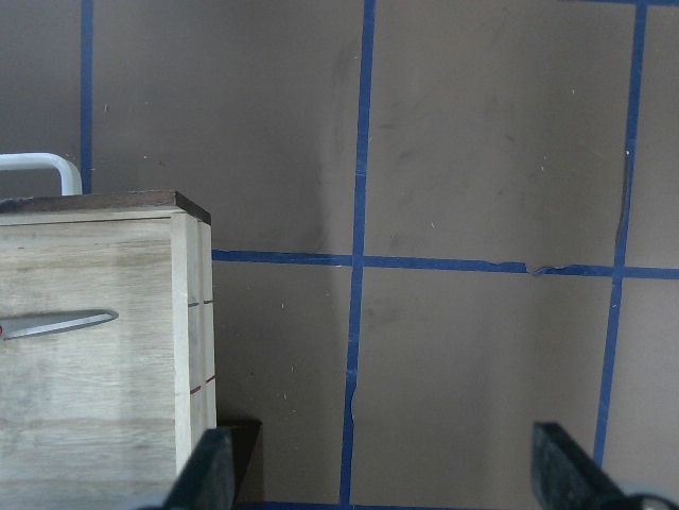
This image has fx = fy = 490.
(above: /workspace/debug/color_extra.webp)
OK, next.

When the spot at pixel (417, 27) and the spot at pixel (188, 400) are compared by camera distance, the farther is the spot at pixel (417, 27).
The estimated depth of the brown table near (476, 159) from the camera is 436 mm.
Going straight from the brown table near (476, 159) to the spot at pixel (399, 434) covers 261 mm.
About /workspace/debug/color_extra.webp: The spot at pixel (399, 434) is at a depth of 462 mm.
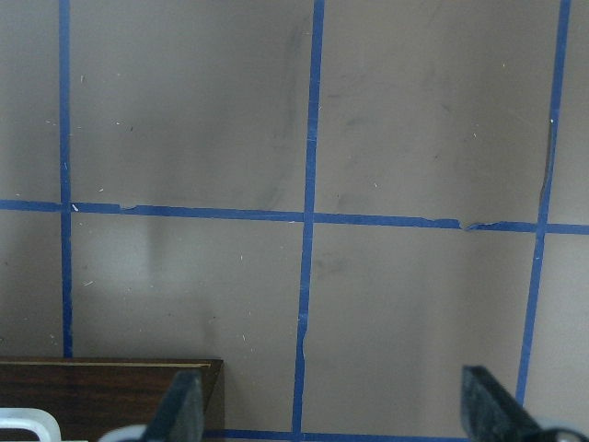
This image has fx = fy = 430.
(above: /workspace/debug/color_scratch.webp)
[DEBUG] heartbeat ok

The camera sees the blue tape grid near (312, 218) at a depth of 431 mm.
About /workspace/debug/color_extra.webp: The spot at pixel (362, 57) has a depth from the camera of 426 mm.
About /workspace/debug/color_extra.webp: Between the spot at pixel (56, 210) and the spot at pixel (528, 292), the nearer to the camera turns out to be the spot at pixel (56, 210).
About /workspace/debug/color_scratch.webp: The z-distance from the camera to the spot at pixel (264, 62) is 411 mm.
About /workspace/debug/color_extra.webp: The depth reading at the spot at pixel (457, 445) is 463 mm.
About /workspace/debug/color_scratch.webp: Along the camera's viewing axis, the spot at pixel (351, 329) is 446 mm out.
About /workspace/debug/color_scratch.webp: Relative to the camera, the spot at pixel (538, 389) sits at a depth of 457 mm.
